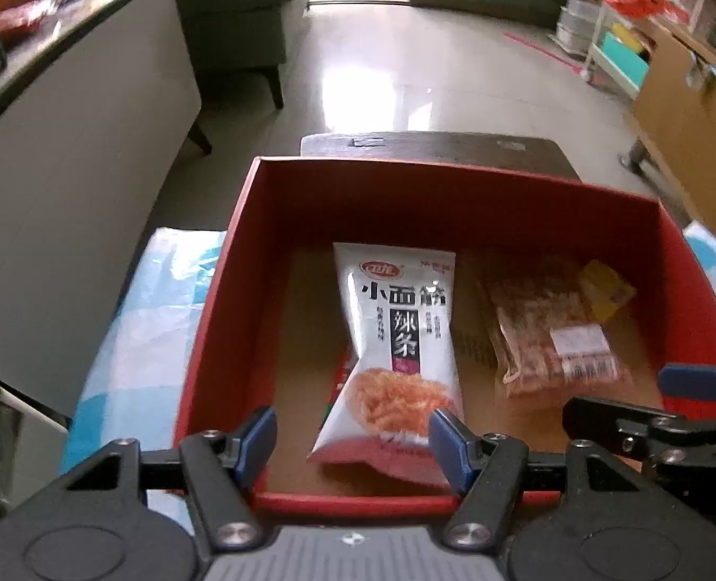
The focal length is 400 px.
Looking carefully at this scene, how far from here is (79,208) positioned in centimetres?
33.4

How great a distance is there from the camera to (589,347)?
197 mm

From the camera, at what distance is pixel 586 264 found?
0.255 metres

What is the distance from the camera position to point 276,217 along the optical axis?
241 mm

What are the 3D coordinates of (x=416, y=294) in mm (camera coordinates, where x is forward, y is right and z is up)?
(204, 30, -2)

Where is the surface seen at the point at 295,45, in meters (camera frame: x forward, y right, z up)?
(1.066, -0.191, 0.777)

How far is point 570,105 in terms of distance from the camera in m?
0.904

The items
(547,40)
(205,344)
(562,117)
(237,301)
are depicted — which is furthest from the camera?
(547,40)

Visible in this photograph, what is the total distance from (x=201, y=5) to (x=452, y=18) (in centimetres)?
110.8

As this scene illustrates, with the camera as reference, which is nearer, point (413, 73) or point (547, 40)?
point (413, 73)

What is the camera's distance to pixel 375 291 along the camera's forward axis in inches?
7.92

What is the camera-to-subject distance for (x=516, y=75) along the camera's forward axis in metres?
0.978

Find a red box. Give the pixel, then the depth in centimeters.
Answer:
(221, 295), 16.0 centimeters

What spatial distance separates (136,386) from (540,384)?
0.226m

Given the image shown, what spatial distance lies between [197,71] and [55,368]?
659mm

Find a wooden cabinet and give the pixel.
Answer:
[695, 129]

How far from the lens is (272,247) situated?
236 mm

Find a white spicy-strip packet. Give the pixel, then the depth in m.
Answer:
[396, 348], 0.182 m

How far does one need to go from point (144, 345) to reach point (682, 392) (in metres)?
0.315

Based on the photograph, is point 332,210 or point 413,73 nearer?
point 332,210
